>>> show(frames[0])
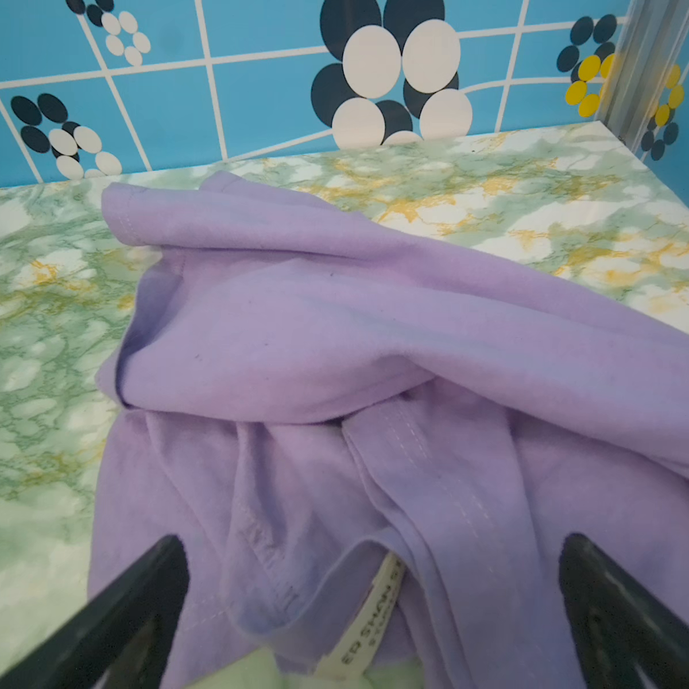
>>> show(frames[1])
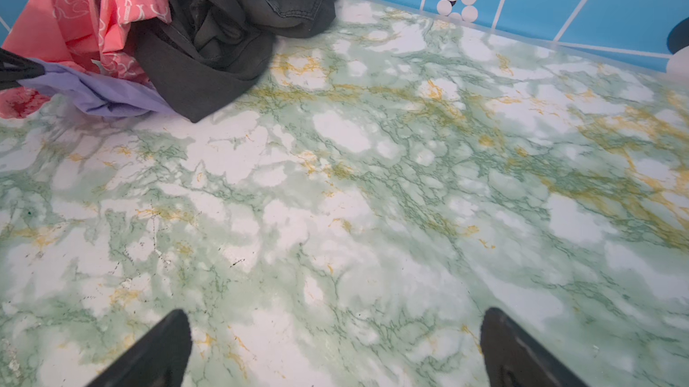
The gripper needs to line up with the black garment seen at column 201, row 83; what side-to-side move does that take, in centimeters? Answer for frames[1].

Left by 16.6 centimetres

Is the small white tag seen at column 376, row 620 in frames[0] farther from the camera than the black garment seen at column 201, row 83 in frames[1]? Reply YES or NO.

NO

